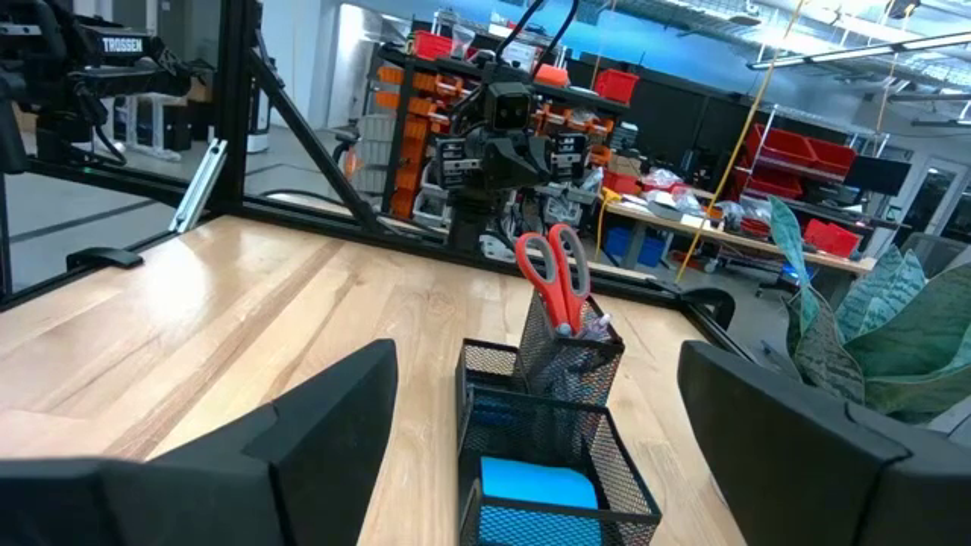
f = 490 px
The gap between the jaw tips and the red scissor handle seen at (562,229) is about thirteen inches.
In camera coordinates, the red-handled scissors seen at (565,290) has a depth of sixteen inches.
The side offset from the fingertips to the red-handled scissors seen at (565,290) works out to two inches to the right.
